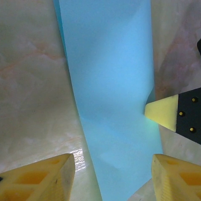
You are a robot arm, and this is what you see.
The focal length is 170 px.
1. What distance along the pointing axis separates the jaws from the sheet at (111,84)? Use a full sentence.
For the fingertips to be even with the sheet at (111,84), the arm must advance 3.0in.
